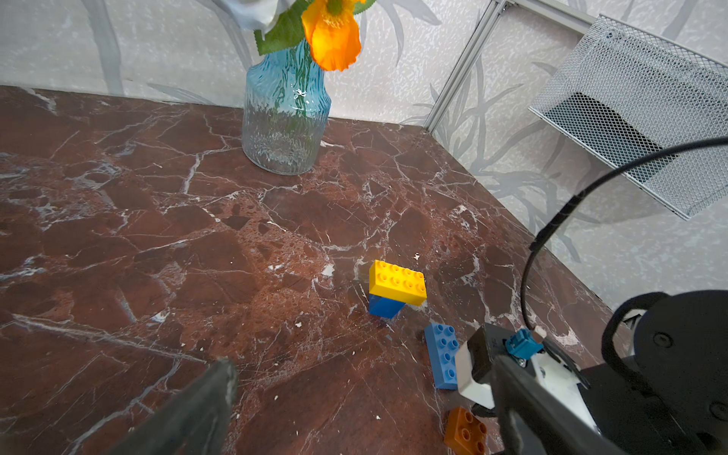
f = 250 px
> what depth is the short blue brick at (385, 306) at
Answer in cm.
30.3
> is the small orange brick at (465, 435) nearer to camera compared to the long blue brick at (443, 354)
Yes.
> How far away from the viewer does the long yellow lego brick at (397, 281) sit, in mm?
285
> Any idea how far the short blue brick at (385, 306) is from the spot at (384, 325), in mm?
26
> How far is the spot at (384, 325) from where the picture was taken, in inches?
12.3
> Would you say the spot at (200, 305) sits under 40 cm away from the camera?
Yes.
